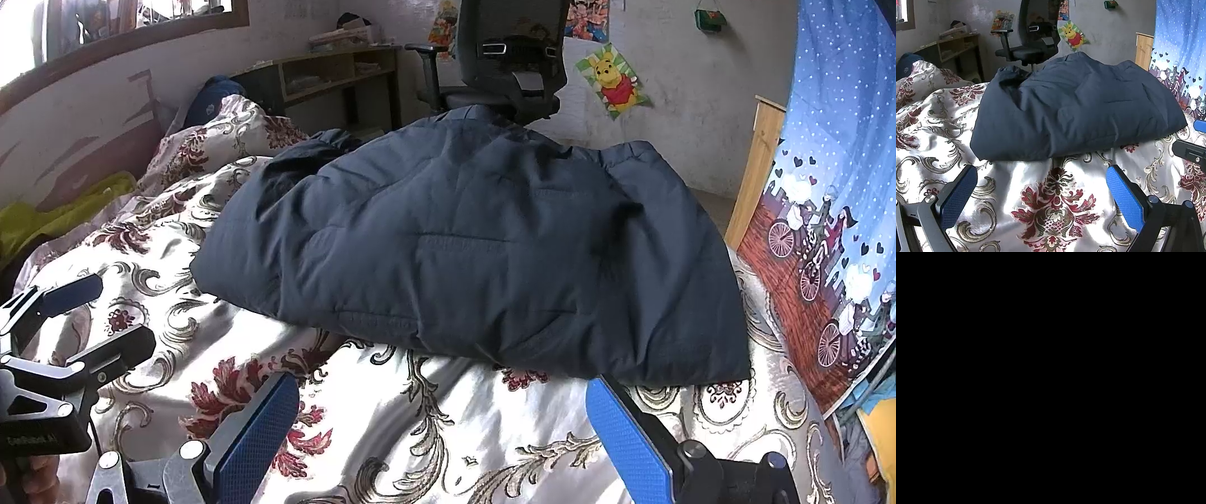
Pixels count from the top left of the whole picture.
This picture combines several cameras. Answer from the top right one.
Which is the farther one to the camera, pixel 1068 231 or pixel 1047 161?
pixel 1047 161

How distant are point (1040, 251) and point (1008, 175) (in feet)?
0.457

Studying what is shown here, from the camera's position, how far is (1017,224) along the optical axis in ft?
0.600

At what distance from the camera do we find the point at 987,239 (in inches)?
5.62

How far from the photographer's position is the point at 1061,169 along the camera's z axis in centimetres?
30.8

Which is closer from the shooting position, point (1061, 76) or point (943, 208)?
point (943, 208)

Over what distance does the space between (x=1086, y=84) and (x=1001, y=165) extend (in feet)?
0.742

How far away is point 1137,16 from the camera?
1598 millimetres

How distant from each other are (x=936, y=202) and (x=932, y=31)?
1.750m

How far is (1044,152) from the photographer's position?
0.250 m

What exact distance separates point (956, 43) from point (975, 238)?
1.372m

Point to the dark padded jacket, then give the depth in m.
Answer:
(1077,108), 0.262 m

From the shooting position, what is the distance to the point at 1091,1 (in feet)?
4.835

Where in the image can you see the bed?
(915,165)

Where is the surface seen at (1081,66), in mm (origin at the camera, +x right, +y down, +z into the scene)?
(71, -135, 323)

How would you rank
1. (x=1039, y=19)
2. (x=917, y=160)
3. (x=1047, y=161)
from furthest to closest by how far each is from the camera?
1. (x=1039, y=19)
2. (x=1047, y=161)
3. (x=917, y=160)

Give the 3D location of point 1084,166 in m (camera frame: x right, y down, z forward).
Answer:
(0.068, 0.082, 0.294)

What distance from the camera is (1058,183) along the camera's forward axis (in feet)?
0.904

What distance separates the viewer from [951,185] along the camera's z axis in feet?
0.227
